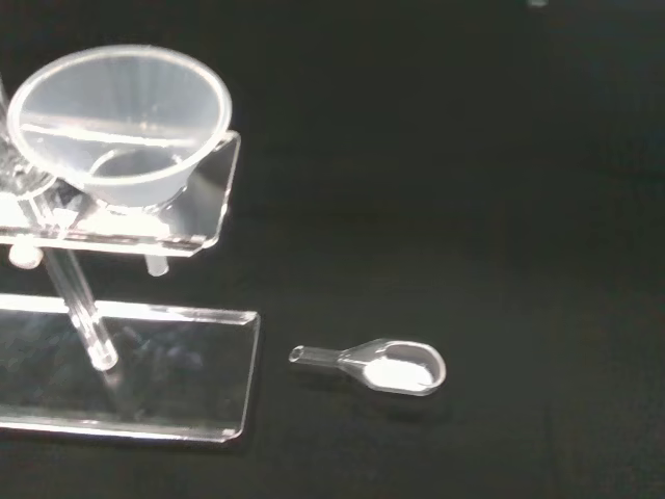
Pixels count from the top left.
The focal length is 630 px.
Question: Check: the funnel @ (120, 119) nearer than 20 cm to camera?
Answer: No.

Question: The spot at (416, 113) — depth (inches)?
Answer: 24.8 in.

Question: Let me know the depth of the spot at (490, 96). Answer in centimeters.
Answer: 65.5 cm.

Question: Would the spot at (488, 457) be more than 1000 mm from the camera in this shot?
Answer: No.

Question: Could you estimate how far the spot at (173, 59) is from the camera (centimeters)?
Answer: 28.8 cm.

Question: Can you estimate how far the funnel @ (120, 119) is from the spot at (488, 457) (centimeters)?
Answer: 30.0 cm.

